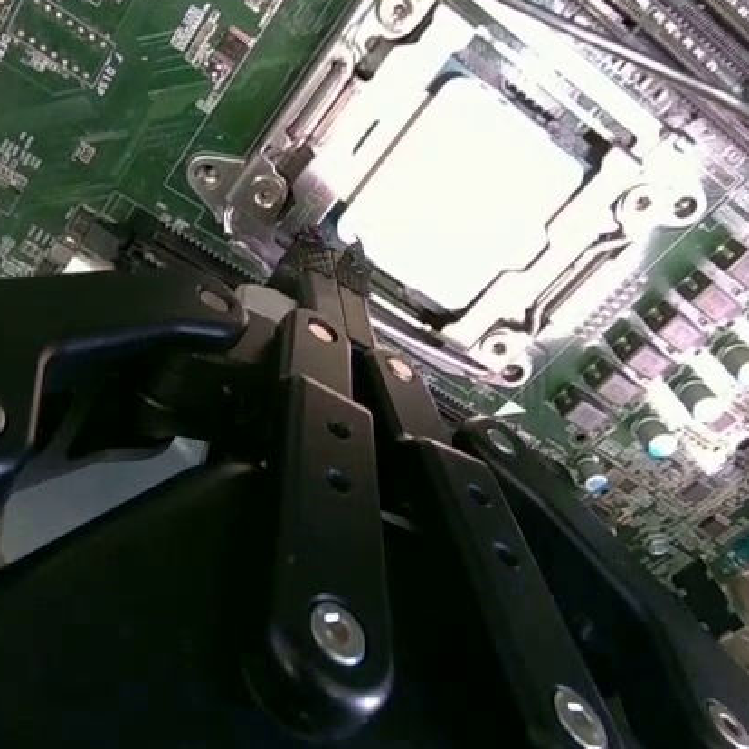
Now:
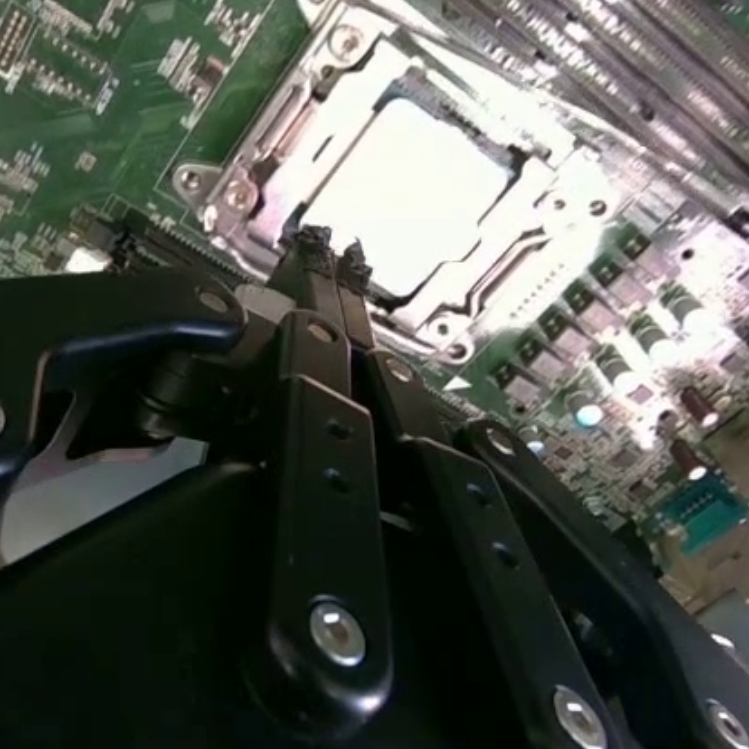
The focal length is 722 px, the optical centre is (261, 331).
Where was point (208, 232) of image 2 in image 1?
[228, 236]
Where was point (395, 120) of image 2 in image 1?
[453, 102]
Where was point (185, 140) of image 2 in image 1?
[201, 127]
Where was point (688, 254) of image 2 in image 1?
out of view
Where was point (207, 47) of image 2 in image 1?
[229, 15]
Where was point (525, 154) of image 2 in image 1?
[606, 144]
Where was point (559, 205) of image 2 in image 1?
[642, 204]
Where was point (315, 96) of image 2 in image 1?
[359, 74]
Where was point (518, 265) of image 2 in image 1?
[589, 274]
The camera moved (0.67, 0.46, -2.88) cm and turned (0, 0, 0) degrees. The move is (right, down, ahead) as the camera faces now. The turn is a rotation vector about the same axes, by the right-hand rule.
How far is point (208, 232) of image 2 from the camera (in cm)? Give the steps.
Same point in image 1: (228, 236)
Lens distortion: small
Without the rotation = (228, 236) rotated by (0, 0, 0) degrees = (228, 236)
Parallax in x = 228 - 208 = 20 px
Pixels from centre = 228 - 261 = -33 px
Depth = (focal length × move right - pixels from centre × move ahead) / parallax = (722 × 0.67 - (-33) × (-2.88)) / 20 = (483.74 - 95.04) / 20 = 388.7 / 20 = 19.4 cm
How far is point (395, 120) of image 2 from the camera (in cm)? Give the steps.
Same point in image 1: (453, 102)
Lens distortion: small
Without the rotation = (453, 102) rotated by (0, 0, 0) degrees = (453, 102)
Parallax in x = 453 - 395 = 58 px
Pixels from centre = 453 - 261 = 192 px
Depth = (focal length × move right - pixels from centre × move ahead) / parallax = (722 × 0.67 - 192 × (-2.88)) / 58 = (483.74 - (-552.96)) / 58 = 1036.7 / 58 = 17.9 cm
